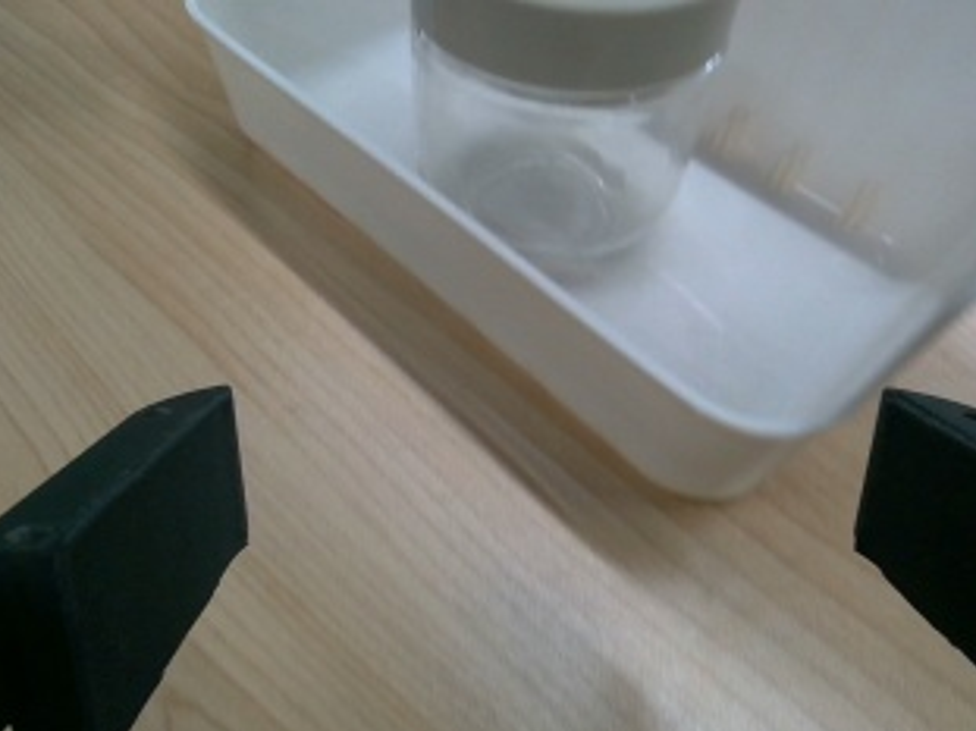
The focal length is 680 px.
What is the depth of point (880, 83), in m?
0.205
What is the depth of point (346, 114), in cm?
25.6
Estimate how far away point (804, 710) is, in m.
0.147
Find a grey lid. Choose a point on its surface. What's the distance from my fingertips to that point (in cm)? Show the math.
Where the fingertips would meet: pixel (542, 415), depth ≈ 11.2 cm
Grey lid: pixel (585, 45), depth ≈ 14.1 cm
Forward = object depth - fingertip depth = 14.1 - 11.2 = 2.9 cm
Right of the fingertips ≈ 1.1 cm
Down from the fingertips ≈ -7.5 cm
Total distance = sqrt(forward^2 + right^2 + down^2) = sqrt(2.9^2 + 1.1^2 + (-7.5)^2) = 8.1 cm
